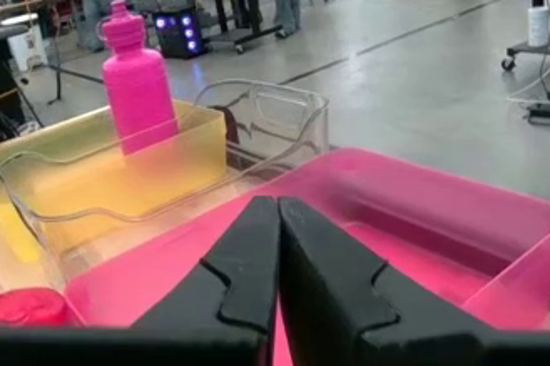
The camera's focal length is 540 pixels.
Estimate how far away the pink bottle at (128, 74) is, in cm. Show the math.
True size ≈ 7.3 cm
Opposite edges: (103, 81), (165, 66)
Size in the image = √((165 - 103)² + (81 - 66)²) = 64 px
Distance = focal length · true size / size in the image = 540 · 7.3 / 64 = 61.6 cm
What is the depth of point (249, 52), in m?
5.028
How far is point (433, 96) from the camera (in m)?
3.180
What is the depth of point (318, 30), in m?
5.339
